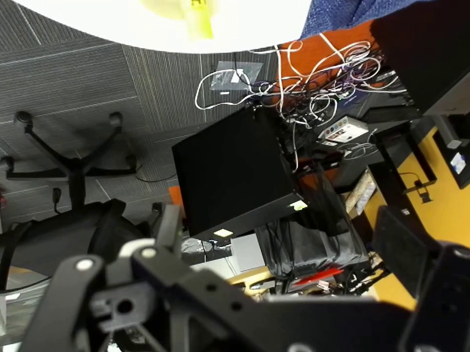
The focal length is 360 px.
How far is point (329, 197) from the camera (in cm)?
208.6
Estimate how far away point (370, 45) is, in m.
1.581
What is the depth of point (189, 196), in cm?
176.1
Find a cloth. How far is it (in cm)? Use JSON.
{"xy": [334, 15], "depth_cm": 37.3}
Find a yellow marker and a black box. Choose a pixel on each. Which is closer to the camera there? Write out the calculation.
Yellow marker: pixel (199, 28), depth ≈ 23.6 cm
Black box: pixel (240, 192), depth ≈ 162.6 cm
Compare the depths: 23.6 < 162.6
Closer: yellow marker
